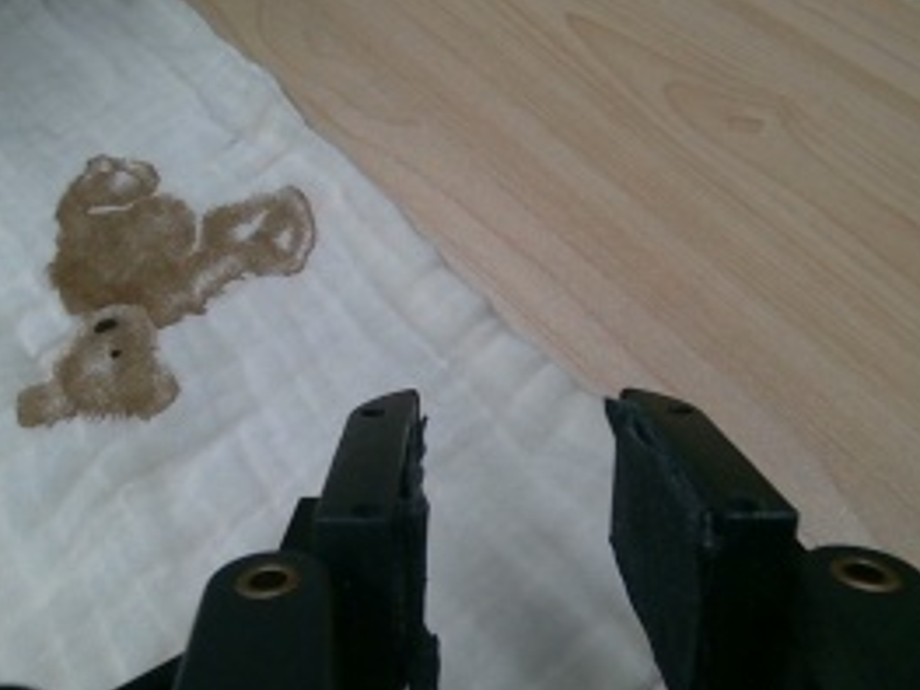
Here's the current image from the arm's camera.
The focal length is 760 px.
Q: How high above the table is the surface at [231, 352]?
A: About 0.000 metres.
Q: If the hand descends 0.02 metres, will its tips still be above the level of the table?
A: Yes.
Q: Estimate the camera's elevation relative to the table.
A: About 0.138 metres.
